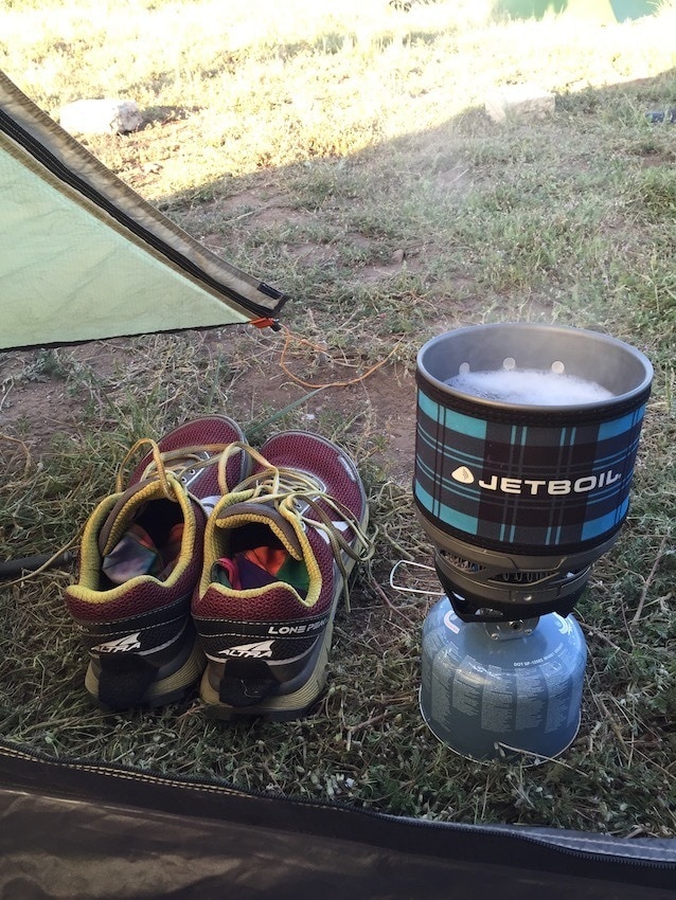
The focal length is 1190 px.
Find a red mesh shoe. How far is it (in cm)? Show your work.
Pixel: (150, 567)
Edge pixels: (112, 708), (191, 423)
Size in pixels = √((191 - 112)² + (708 - 423)²) = 296 px
Real size ≈ 20.5 cm
Depth = focal length × real size / size in pixels = 1190 × 20.5 / 296 = 82.4 cm
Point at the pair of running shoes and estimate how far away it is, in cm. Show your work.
Pixel: (218, 572)
Edge pixels: (110, 707), (324, 438)
Size in pixels = √((324 - 110)² + (707 - 438)²) = 344 px
Real size ≈ 23.7 cm
Depth = focal length × real size / size in pixels = 1190 × 23.7 / 344 = 82.0 cm
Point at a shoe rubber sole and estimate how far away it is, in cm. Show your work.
Pixel: (162, 683)
Edge pixels: (90, 695), (201, 673)
Size in pixels = √((201 - 90)² + (695 - 673)²) = 113 px
Real size ≈ 7.9 cm
Depth = focal length × real size / size in pixels = 1190 × 7.9 / 113 = 83.2 cm
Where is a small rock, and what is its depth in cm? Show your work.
Pixel: (101, 117)
Edge pixels: (59, 117), (142, 117)
Size in pixels = 142 - 59 = 83 px
Real size ≈ 15.2 cm
Depth = focal length × real size / size in pixels = 1190 × 15.2 / 83 = 217.9 cm
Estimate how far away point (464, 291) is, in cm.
136.8
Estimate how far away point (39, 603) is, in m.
0.925
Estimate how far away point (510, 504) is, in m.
0.667
